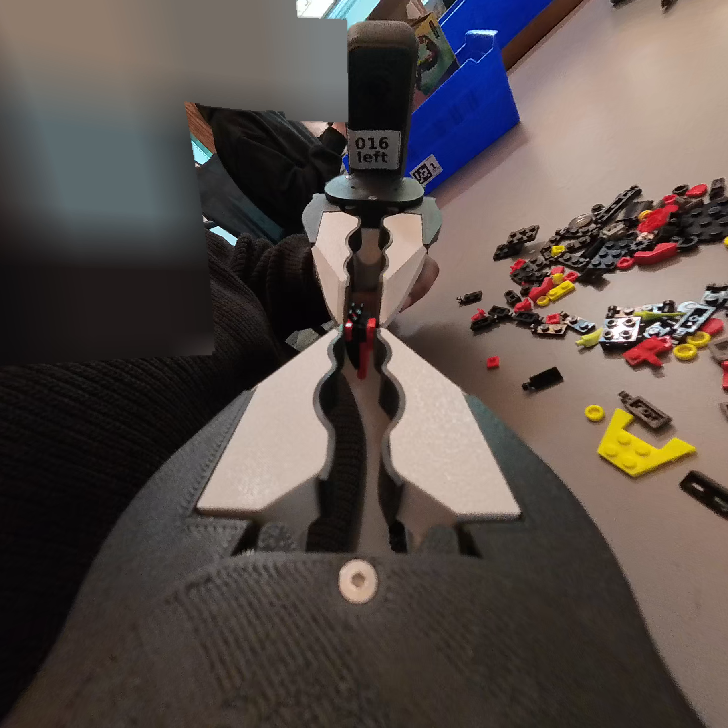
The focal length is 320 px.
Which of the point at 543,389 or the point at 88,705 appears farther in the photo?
the point at 543,389

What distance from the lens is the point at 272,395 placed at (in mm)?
93

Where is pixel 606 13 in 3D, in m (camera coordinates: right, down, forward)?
(0.342, -0.497, 0.454)

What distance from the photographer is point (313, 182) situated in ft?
3.33

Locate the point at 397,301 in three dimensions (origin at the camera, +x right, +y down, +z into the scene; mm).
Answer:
(17, -32, 167)

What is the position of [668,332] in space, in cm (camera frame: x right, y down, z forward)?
(15.5, -1.6, 16.8)

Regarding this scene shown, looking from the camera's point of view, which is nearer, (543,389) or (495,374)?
(543,389)

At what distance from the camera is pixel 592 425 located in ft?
0.55

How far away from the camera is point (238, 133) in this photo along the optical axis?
3.148 feet

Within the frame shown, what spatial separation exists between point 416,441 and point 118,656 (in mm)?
61

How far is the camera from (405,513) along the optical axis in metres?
0.07

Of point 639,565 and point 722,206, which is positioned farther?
point 722,206

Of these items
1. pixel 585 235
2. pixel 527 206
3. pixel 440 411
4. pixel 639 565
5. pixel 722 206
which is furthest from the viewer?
pixel 527 206

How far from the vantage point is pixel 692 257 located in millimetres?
183

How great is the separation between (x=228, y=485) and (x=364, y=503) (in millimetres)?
188

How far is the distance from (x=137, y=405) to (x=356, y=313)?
131 mm

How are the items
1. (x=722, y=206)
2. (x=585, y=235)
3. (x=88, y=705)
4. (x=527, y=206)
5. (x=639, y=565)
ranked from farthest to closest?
(x=527, y=206) → (x=585, y=235) → (x=722, y=206) → (x=639, y=565) → (x=88, y=705)

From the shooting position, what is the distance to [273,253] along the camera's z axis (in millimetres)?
401

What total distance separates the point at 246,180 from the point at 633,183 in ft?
3.63

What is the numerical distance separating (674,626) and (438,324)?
0.23m

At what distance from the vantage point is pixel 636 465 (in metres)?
0.14

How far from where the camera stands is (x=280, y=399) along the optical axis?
0.299 ft

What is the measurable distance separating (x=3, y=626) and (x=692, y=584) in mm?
254
